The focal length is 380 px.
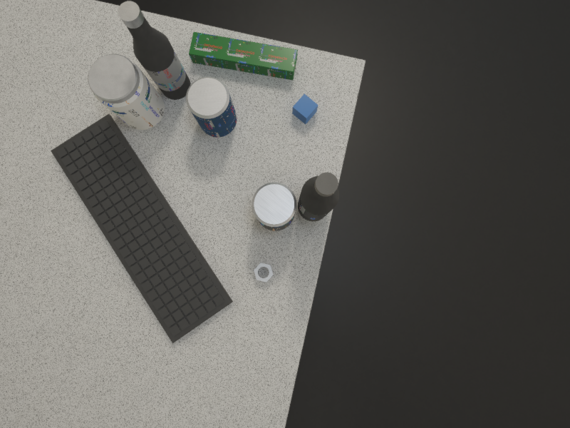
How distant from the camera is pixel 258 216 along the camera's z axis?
61.8 cm

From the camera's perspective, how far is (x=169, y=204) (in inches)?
28.68

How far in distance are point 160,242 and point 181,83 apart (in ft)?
0.98

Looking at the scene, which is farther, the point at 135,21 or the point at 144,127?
the point at 144,127

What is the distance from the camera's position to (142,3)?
1.67 meters

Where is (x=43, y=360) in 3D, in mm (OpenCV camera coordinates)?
(-444, 269, 698)

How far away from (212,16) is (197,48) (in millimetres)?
1092

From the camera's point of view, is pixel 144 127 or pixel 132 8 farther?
pixel 144 127

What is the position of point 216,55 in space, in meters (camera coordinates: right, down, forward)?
(-0.130, -0.301, 0.726)

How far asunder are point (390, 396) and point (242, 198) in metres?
1.17

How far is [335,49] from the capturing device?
1647mm

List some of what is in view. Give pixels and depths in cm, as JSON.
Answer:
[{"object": "keyboard", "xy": [142, 227], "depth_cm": 70.8}, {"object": "nut", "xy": [258, 276], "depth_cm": 70.0}, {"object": "cube", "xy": [305, 108], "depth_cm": 71.7}, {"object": "bottle", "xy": [318, 197], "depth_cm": 53.5}]

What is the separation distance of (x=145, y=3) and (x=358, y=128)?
42.42 inches

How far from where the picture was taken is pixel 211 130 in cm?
69.9

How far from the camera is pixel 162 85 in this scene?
0.69m

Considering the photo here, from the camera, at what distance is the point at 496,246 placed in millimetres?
1558

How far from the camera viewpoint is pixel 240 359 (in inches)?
27.56

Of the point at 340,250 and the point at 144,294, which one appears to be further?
the point at 340,250
